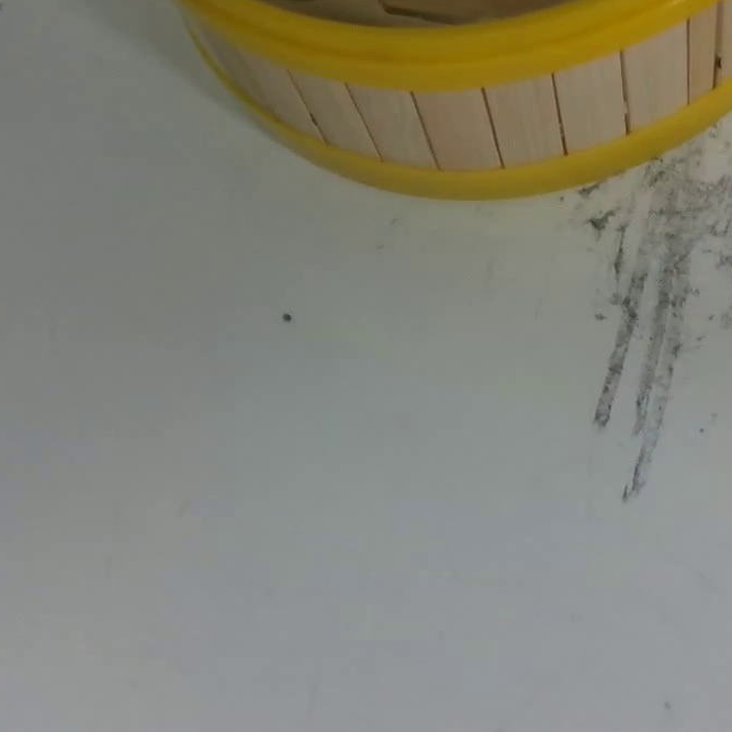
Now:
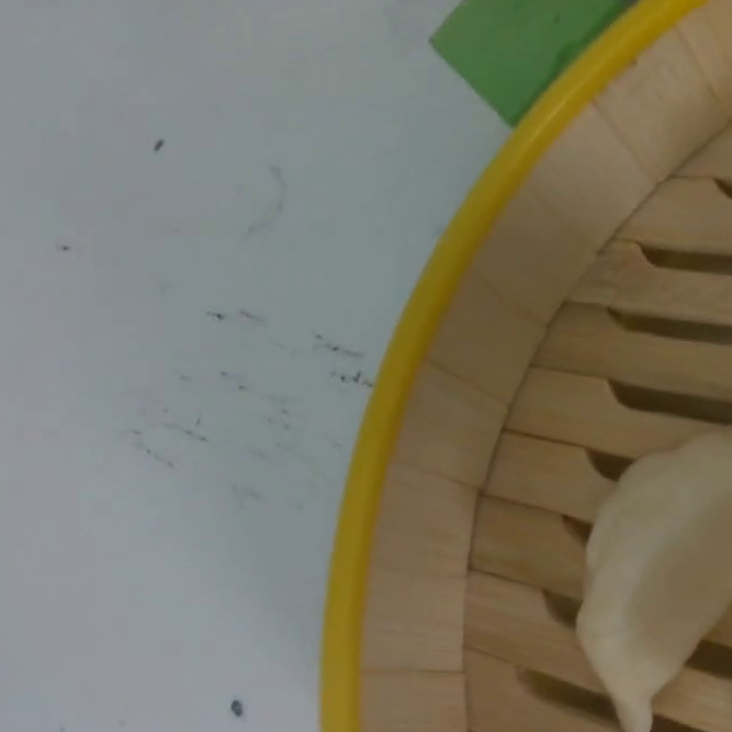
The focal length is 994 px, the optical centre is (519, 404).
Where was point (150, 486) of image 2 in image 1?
out of view
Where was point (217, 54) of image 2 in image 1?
out of view
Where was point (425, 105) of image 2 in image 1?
out of view
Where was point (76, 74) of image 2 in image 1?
out of view
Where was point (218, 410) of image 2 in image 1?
out of view
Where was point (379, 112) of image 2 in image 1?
out of view
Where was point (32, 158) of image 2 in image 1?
out of view
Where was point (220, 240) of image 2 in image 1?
out of view
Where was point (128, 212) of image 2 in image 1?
out of view
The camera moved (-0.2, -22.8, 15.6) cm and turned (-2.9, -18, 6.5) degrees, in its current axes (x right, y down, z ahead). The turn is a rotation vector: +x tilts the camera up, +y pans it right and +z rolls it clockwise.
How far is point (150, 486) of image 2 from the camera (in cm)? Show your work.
In image 1: out of view, so can't triangulate
Depth by eye ≈ 29.0 cm
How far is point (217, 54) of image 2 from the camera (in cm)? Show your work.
In image 1: out of view, so can't triangulate
Depth by eye ≈ 33.1 cm
